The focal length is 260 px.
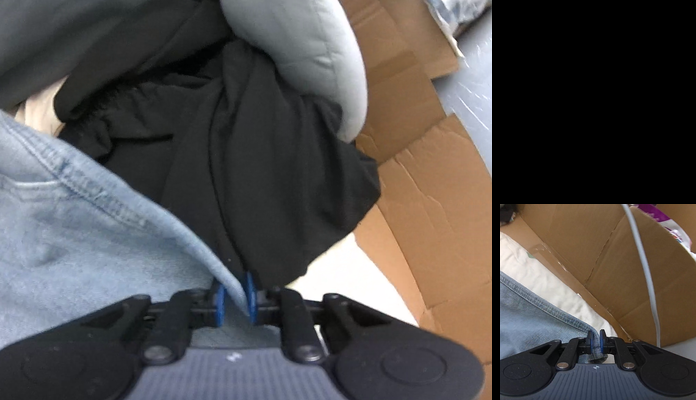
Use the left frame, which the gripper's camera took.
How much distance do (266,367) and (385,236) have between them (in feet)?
1.431

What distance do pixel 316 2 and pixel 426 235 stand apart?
382 mm

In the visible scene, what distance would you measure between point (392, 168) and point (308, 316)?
15.27 inches

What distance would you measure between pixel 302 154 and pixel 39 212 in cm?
18.0

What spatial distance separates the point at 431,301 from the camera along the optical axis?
1.126ft

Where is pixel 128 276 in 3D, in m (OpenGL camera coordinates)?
(-0.064, -0.041, -0.125)

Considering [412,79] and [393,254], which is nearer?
[412,79]

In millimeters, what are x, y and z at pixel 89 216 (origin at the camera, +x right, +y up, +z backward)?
(-83, -8, -118)

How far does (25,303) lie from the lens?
0.096 meters

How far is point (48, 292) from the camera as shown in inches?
4.09

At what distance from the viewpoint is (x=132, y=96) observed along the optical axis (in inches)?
6.46

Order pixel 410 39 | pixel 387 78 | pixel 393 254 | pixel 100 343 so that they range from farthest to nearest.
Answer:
pixel 393 254 → pixel 387 78 → pixel 410 39 → pixel 100 343

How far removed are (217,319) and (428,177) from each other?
15.60 inches

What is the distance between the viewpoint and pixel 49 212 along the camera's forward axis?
0.373 ft

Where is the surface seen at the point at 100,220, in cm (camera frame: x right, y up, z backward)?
(-7.7, -1.0, -11.9)

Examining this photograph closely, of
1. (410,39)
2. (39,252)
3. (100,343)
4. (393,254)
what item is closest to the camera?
(100,343)

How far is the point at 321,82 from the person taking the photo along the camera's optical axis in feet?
0.578

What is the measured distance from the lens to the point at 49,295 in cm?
10.4

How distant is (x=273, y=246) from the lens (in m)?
0.183

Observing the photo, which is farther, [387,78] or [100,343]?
[387,78]

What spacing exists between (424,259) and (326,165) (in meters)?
0.322

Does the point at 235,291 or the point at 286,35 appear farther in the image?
the point at 286,35

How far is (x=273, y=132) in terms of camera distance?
7.19 inches
